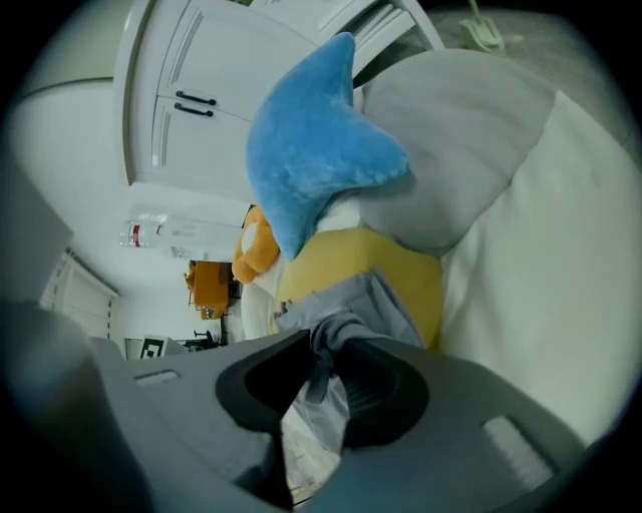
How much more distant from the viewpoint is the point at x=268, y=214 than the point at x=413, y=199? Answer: Roughly 95 millimeters.
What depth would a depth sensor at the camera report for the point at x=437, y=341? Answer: Its depth is about 106 millimeters.
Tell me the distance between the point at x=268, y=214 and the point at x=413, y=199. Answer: I get 204 millimeters.
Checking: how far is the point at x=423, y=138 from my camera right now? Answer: Roughly 112 millimeters.
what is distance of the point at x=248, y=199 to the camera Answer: About 634 millimeters.
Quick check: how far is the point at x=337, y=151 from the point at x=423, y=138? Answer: About 93 millimeters apart.
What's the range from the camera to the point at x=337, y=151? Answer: Maybe 121 millimeters.
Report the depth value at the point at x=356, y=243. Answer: Depth: 181 millimeters.
